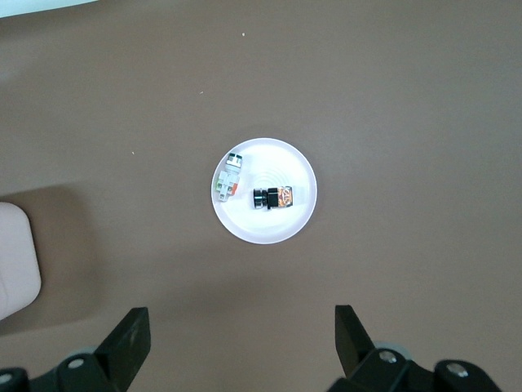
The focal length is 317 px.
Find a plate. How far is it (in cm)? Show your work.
Location: (263, 230)
Endpoints: (211, 190), (317, 190)
Span in the image = 317 - 211 = 106 px
True span ≈ 18.3 cm
Distance from the camera = focal length × true span / span in the image = 317 × 18.3 / 106 = 54.7 cm
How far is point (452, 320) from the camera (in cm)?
55.1
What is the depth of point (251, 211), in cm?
56.6
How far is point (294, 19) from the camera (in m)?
0.56
